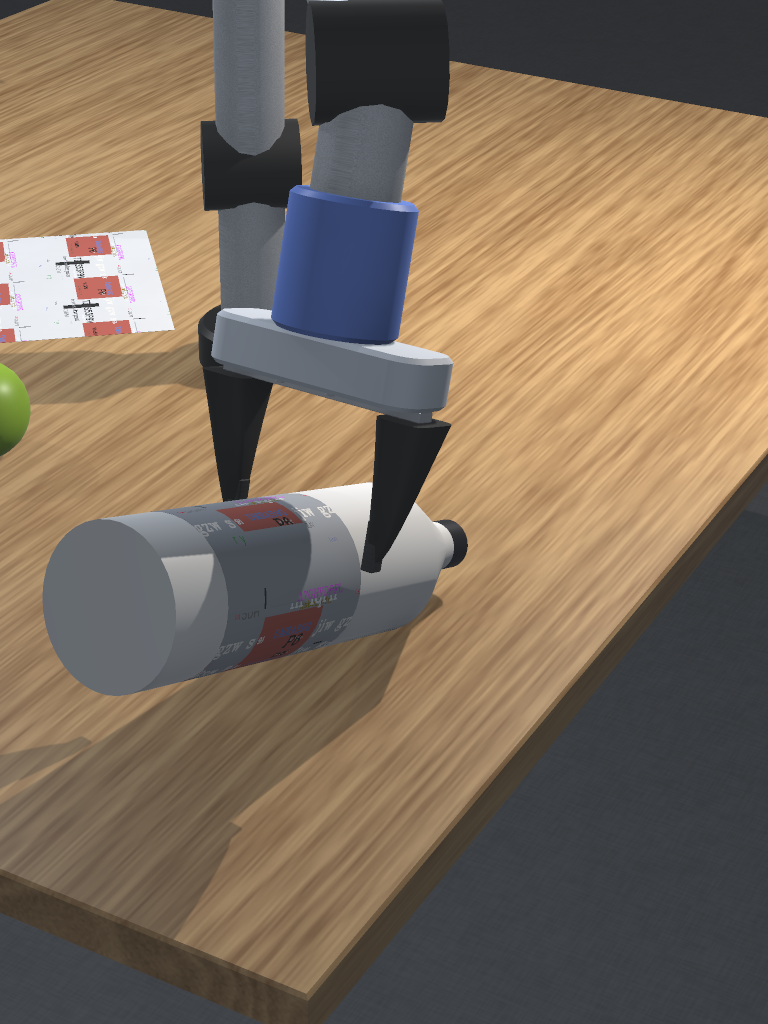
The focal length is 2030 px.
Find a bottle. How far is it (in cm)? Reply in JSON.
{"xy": [232, 585], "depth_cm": 101.2}
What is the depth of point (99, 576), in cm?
100.1
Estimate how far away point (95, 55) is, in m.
2.195
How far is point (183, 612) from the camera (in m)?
0.980
